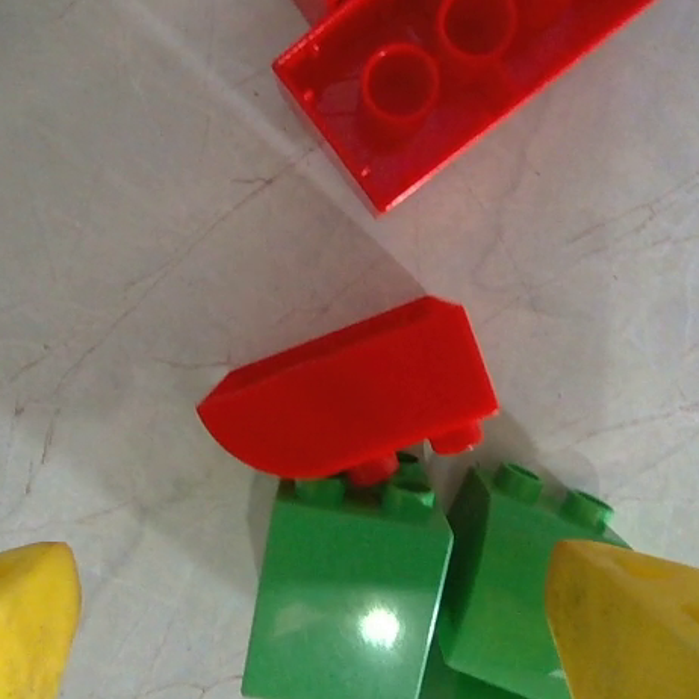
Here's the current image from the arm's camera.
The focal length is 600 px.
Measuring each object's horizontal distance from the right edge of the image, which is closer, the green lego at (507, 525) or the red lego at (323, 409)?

The green lego

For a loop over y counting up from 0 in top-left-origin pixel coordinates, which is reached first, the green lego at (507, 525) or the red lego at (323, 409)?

The red lego

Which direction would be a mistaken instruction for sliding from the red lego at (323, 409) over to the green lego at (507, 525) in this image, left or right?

Left

